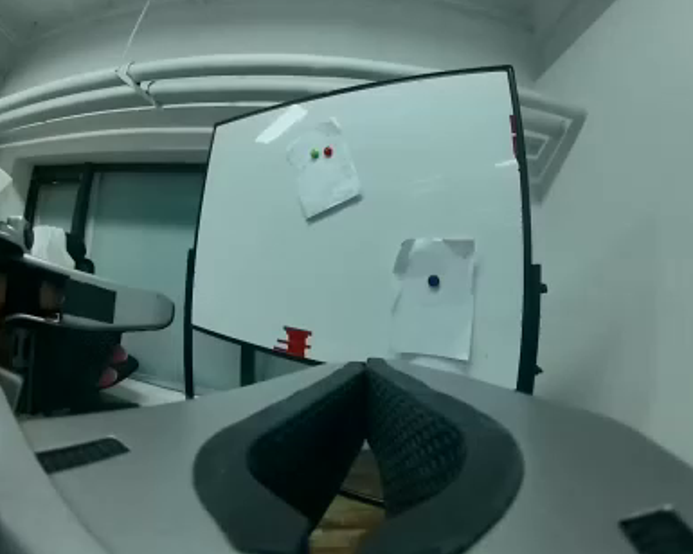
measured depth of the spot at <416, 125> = 695mm
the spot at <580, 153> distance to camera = 1178mm
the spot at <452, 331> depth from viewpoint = 665mm
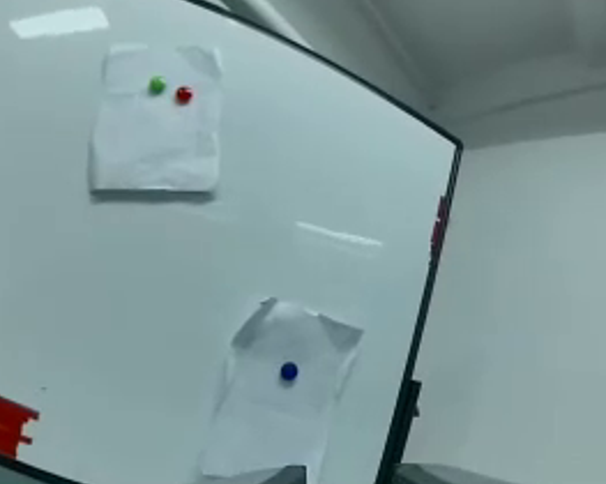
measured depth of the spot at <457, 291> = 1568mm
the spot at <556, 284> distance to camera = 1212mm
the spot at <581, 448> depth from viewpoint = 835mm
